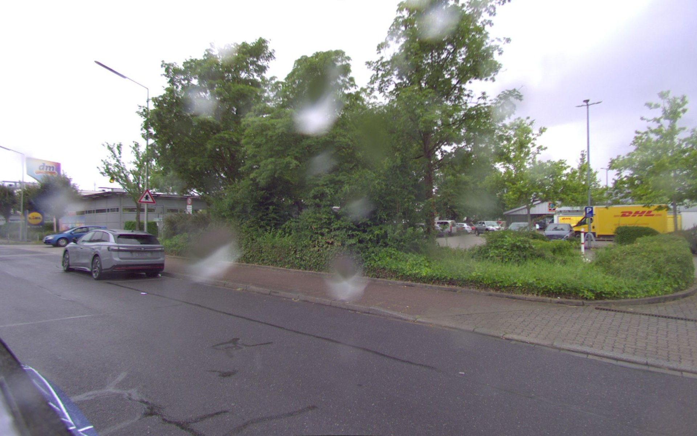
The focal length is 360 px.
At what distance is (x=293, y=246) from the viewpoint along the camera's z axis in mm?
11766

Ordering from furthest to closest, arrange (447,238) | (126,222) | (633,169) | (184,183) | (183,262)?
(126,222) → (633,169) → (184,183) → (183,262) → (447,238)

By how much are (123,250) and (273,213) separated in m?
5.06

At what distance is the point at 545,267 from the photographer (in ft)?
25.9

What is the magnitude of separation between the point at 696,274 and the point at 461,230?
35.6 meters

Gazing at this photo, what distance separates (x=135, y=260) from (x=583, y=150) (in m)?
59.0

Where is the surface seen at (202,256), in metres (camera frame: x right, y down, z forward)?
(-5.96, 1.63, 15.36)

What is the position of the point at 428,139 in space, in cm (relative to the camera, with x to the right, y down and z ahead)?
(263, -233, 1120)

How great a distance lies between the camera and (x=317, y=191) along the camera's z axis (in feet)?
39.4

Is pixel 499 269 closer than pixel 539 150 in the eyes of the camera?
Yes

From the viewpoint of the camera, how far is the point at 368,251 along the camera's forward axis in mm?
10160

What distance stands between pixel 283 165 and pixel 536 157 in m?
23.4

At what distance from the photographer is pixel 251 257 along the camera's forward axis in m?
13.3

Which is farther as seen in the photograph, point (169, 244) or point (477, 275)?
point (169, 244)

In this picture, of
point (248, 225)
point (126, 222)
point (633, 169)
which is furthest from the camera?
point (126, 222)

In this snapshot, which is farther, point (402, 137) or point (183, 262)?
point (183, 262)

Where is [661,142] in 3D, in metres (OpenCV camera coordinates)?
(17.95, -4.05, 20.42)

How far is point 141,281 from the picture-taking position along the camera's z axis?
11060 mm

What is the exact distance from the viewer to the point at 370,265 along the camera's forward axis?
9821mm

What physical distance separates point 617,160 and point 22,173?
4986 centimetres

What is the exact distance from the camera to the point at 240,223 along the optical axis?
1399 centimetres

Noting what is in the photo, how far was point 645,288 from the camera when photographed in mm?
6739

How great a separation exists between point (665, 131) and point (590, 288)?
1981cm
